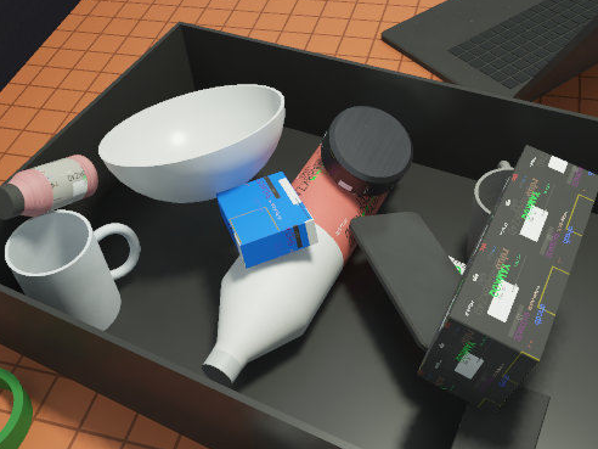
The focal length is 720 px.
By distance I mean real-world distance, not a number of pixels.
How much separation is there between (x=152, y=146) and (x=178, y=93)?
14.8cm

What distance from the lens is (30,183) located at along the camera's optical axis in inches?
25.24

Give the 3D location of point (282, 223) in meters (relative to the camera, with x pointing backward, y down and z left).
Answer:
(-0.615, -0.001, 0.014)

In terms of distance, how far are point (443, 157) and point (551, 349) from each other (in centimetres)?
24.8

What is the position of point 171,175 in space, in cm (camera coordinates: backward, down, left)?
(-63.2, -4.3, 11.2)

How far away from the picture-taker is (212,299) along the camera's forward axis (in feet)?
2.36

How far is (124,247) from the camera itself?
2.548 feet

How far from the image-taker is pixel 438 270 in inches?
25.49

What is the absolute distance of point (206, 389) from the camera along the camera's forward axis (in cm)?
52.7

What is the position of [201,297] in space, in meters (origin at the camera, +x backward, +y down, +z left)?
(-0.723, 0.073, 0.098)

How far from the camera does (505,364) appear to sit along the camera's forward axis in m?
0.48

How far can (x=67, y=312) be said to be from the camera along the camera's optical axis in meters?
0.66

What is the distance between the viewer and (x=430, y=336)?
23.09 inches

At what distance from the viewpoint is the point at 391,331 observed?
2.227 ft
